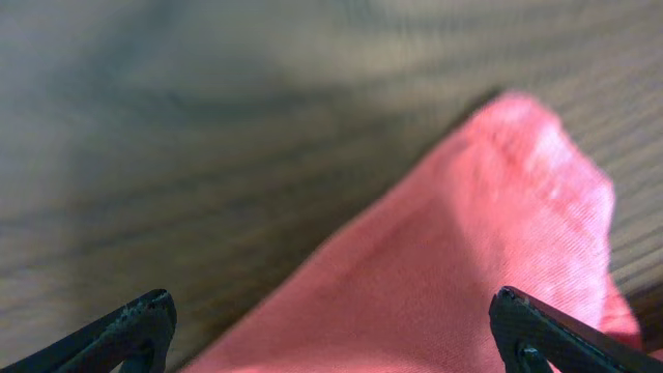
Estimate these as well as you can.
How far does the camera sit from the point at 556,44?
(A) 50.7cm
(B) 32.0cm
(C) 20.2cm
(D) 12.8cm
D
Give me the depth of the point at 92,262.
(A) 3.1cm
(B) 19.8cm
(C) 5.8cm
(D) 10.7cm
D
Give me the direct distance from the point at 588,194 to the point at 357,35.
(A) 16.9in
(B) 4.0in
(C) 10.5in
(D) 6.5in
B
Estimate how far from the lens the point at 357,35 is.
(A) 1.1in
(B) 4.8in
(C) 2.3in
B
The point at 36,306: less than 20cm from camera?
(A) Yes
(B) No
A
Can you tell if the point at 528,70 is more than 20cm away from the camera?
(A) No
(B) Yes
A
